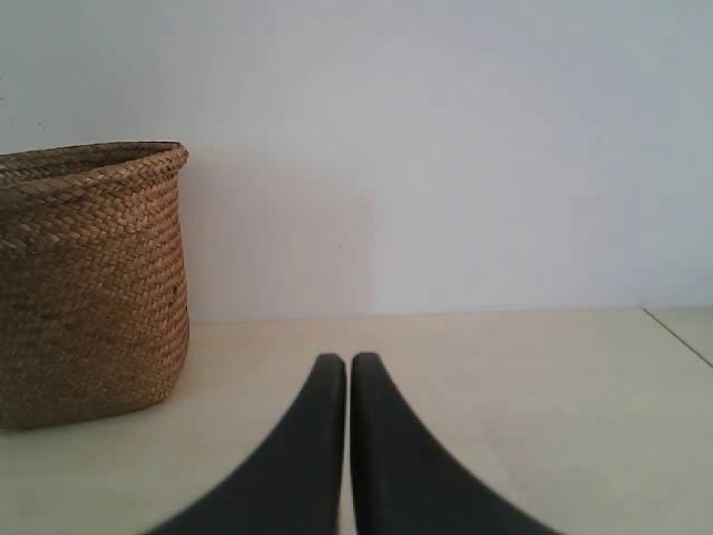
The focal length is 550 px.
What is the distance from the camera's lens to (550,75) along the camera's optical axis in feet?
1.928

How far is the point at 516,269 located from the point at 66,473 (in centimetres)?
50.8

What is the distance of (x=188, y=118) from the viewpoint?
0.605 metres

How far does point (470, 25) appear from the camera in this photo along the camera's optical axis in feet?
1.866

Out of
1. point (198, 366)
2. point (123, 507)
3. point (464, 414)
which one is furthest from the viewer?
point (198, 366)

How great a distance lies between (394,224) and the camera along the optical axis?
2.130ft

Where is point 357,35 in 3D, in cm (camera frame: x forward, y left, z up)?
(57.2, -0.2, 21.6)

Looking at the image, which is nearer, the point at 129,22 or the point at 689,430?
the point at 689,430

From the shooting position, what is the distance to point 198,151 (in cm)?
61.8

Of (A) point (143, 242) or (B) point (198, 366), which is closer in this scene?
(A) point (143, 242)

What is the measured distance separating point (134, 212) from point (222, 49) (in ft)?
0.690

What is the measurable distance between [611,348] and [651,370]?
0.163ft

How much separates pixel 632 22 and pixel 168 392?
0.598 meters

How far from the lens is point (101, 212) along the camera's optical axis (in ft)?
1.477

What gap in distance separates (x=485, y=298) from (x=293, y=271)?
240mm

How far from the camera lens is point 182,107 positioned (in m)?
0.600

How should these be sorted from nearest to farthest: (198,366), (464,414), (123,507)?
(123,507) → (464,414) → (198,366)

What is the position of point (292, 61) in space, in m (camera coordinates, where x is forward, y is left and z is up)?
(0.582, 0.066, 0.192)

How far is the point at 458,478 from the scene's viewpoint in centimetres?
7.2

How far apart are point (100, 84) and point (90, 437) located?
14.11 inches

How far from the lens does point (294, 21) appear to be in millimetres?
567

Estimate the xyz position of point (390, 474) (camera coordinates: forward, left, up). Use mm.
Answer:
(72, -5, -30)
